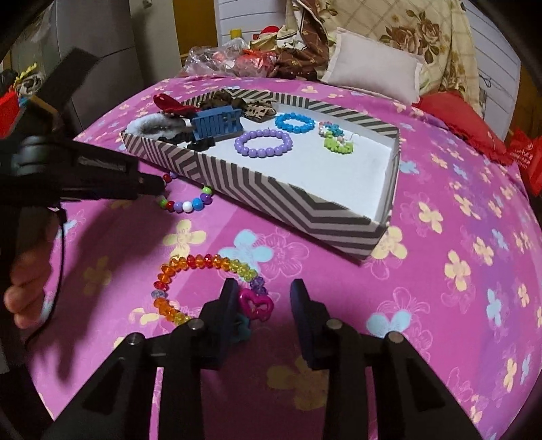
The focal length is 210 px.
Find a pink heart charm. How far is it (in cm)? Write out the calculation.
Location: (264, 306)
Opposite edges: (249, 319), (258, 295)
Size in the image = sqrt((258 - 249)^2 + (319 - 295)^2) = 26 px
Actual size: about 1.5 cm
Depth = focal length * actual size / size in the image = 210 * 1.5 / 26 = 12.1 cm
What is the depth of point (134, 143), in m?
0.209
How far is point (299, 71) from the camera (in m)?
0.640
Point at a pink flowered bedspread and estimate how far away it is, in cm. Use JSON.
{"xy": [433, 283], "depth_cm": 12.0}
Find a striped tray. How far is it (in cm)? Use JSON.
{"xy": [354, 234], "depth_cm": 11.5}
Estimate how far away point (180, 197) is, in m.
0.191
